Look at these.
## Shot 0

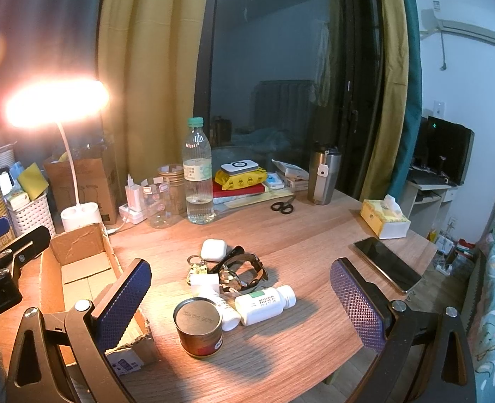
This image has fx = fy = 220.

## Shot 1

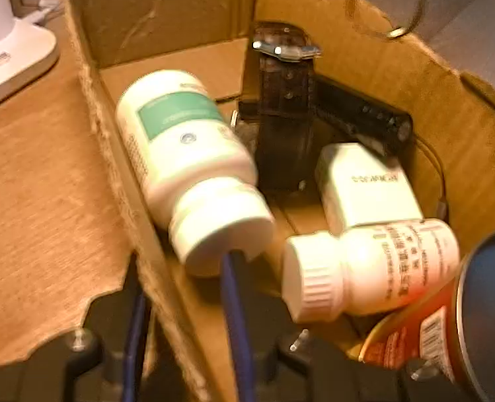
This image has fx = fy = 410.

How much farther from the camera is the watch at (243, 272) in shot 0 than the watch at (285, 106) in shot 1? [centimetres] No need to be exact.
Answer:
22
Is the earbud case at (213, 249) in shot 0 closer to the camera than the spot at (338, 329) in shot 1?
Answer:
No.
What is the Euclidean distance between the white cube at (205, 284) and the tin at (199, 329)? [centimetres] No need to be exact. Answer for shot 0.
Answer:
10
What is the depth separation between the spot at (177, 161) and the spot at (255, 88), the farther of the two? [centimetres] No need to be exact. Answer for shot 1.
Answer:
2
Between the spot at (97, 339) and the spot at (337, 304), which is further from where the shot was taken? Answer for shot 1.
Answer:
spot at (337, 304)
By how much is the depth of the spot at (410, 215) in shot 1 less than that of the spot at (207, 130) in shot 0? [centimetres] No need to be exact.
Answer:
53
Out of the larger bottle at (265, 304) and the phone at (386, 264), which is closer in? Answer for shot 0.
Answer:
larger bottle
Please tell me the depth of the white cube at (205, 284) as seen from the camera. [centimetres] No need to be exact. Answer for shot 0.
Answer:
29
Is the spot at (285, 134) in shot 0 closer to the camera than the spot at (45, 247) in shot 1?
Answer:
No.
